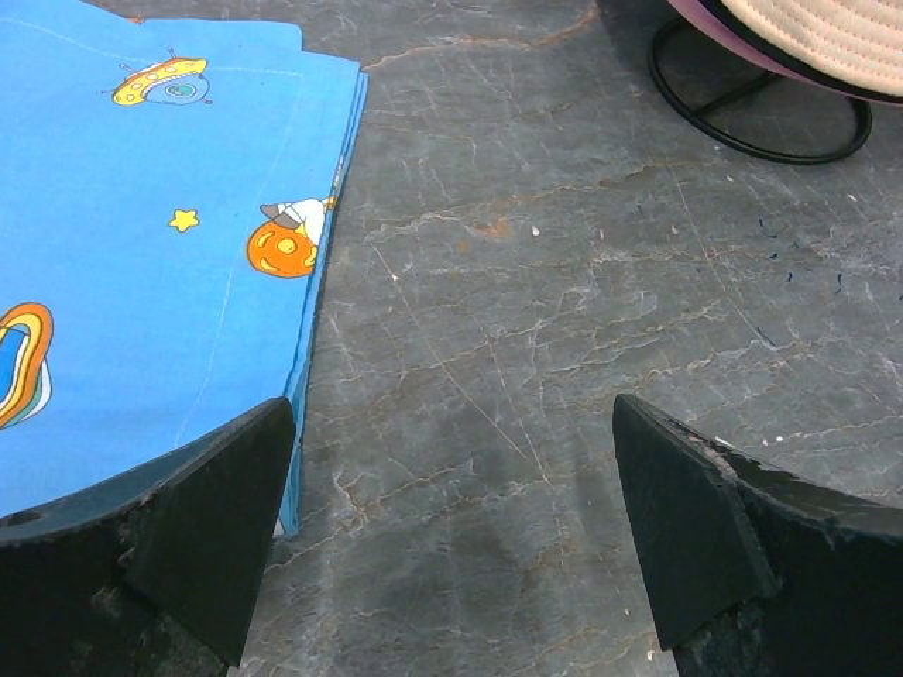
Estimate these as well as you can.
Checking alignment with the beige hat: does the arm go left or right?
right
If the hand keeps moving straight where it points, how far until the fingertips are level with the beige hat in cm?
16.5 cm
